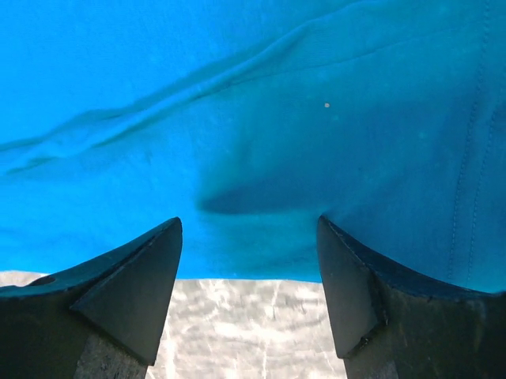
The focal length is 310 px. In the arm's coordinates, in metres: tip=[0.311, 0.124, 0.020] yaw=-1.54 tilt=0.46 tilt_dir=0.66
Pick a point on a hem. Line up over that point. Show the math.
Hem: pixel (253, 237)
Spot straight below the gripper: (252, 219)
Error right in the image ≈ 0.000 m
Error up in the image ≈ -0.012 m
Image right, in the arm's axes = (cos(yaw), sin(yaw)) = (cos(-1.54), sin(-1.54)) = (0.031, -1.000)
Image up, in the arm's axes = (-sin(yaw), cos(yaw)) = (1.000, 0.031)
Move = error right * image right + error up * image up = 0.000 * (0.031, -1.000) + (-0.012) * (1.000, 0.031) = (-0.012, 0.000) m
Goal = tip + move = (0.311, 0.124) + (-0.012, 0.000) = (0.299, 0.124) m
Distance to move = sqrt((-0.012)^2 + 0.000^2) = 0.012 m
Lined up before moving (within 0.02 m)? 0.012 < 0.02, so yes
